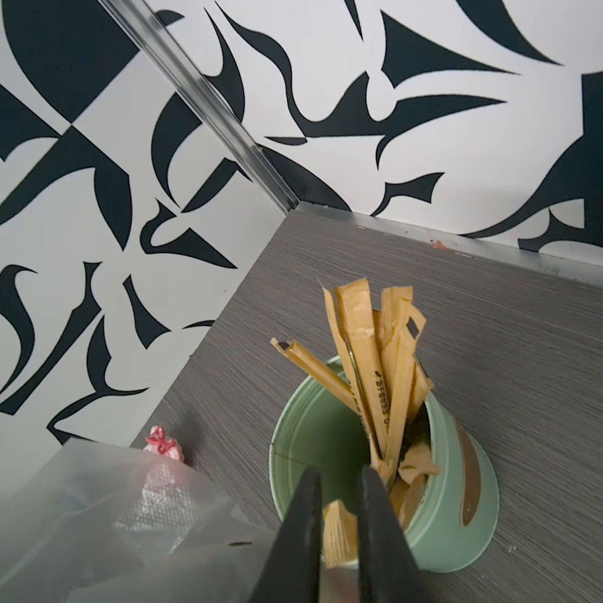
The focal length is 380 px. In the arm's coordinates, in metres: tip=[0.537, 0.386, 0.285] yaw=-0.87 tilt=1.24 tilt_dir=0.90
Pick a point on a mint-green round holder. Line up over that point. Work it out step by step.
Mint-green round holder: pixel (318, 438)
Spot straight below the gripper: (525, 577)
Offset right in the picture ~ -0.096 m
Offset up in the picture ~ 0.066 m
Picture right, in the arm's axes = (cos(yaw), sin(yaw)) = (cos(-0.87), sin(-0.87)) = (0.645, -0.764)
Picture up, in the arm's axes = (-sin(yaw), cos(yaw)) = (0.764, 0.645)
Move = offset right * picture right + offset up * picture up = -0.096 * (0.645, -0.764) + 0.066 * (0.764, 0.645) = (-0.011, 0.116) m
New position = tip + move = (0.537, 0.386) + (-0.011, 0.116) = (0.526, 0.502) m
Distance to move = sqrt((-0.011)**2 + 0.116**2) = 0.117 m
Lined up to begin with (within 0.02 m)? 0.117 >= 0.02, so no
